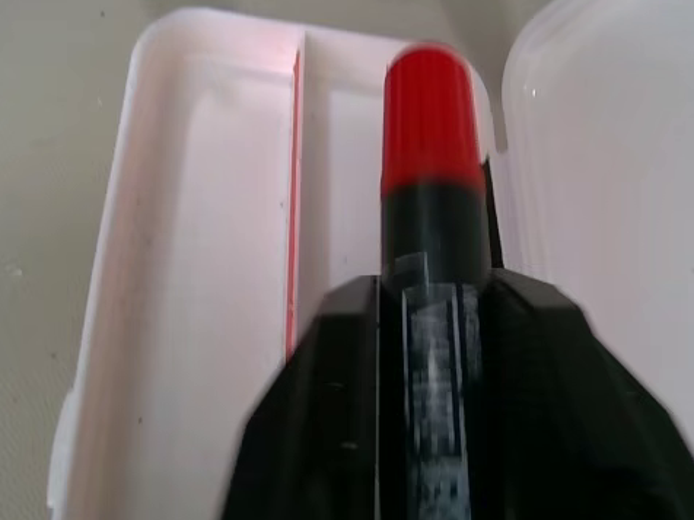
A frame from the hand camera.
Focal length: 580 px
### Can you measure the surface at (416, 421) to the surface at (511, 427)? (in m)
0.012m

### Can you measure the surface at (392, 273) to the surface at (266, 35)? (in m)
0.085m

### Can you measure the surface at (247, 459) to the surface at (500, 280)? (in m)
0.047m

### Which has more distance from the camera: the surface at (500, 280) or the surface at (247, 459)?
The surface at (500, 280)

